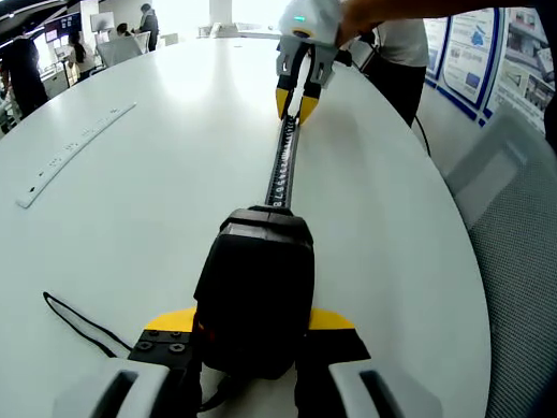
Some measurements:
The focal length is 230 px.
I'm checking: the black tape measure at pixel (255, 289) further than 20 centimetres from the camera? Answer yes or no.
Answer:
No
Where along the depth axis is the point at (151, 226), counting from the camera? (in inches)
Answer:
Around 6.9 inches
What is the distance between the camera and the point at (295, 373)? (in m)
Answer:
Around 0.116 metres
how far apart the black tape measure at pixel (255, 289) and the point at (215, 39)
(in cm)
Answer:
Around 194.7 centimetres
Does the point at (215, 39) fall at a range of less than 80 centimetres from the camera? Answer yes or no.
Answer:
No
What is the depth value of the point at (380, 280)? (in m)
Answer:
Around 0.169 metres
